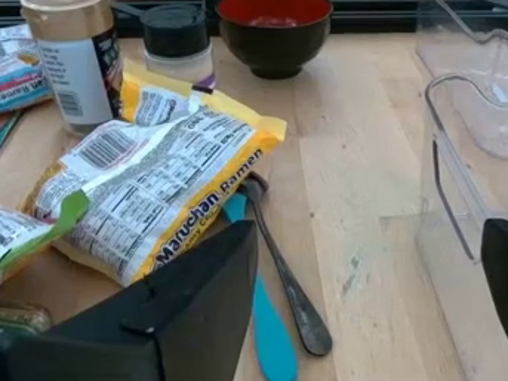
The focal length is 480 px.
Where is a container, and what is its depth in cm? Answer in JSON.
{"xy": [64, 9], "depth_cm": 33.0}
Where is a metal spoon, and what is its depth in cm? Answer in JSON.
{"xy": [311, 328], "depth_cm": 26.1}
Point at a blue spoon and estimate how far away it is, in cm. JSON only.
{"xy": [271, 338], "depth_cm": 25.3}
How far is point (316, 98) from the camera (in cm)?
46.2
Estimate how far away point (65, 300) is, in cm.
27.4
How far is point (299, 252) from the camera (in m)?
0.31
